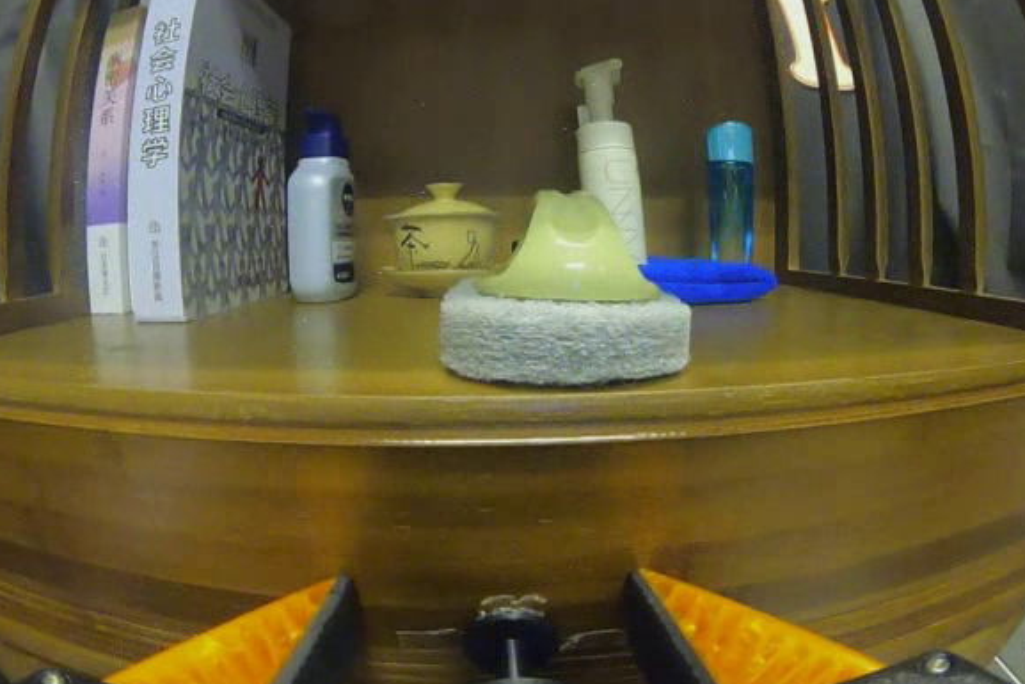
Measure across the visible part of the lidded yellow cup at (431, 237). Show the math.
Real size ~ 6.7 cm
Edges: (389, 236), (496, 241)
Size in pixels = sqrt((496 - 389)**2 + (241 - 236)**2) = 107 px
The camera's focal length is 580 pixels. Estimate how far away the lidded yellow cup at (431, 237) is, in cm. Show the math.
Depth = focal length * real size / size in pixels = 580 * 6.7 / 107 = 36.3 cm
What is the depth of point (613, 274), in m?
0.157
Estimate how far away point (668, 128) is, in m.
0.463
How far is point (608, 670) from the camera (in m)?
0.143
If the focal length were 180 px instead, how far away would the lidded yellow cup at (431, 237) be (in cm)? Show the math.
Depth = focal length * real size / size in pixels = 180 * 6.7 / 107 = 11.3 cm
